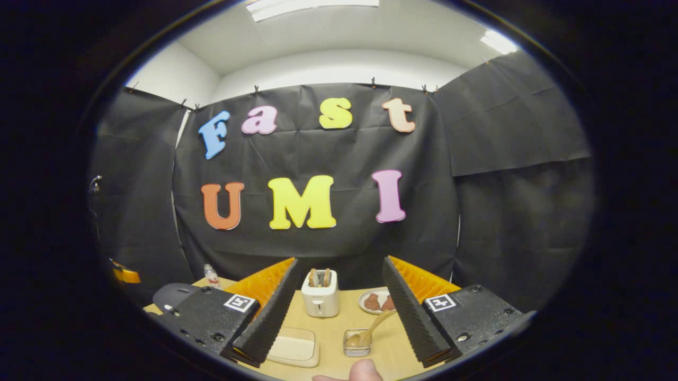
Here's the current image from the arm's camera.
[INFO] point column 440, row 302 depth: 57 millimetres.
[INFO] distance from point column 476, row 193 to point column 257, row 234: 1257 millimetres.
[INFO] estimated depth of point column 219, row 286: 505 millimetres.
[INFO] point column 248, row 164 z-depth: 854 millimetres.
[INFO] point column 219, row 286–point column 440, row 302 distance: 856 millimetres.
